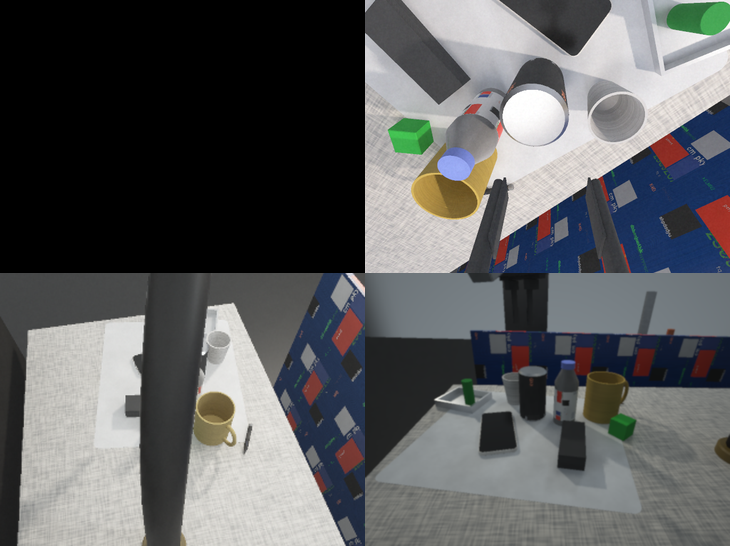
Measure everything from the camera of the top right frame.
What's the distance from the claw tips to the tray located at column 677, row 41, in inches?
About 10.8 inches from the tray located at column 677, row 41.
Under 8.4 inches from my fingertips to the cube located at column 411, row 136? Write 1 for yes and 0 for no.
0
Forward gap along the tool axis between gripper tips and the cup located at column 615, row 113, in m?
0.200 meters along the approach axis.
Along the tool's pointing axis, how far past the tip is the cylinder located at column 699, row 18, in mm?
147 millimeters along the approach axis.
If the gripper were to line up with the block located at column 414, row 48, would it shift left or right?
Hmm, left.
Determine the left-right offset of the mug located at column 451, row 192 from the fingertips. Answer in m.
About 0.153 meters to the left, I think.
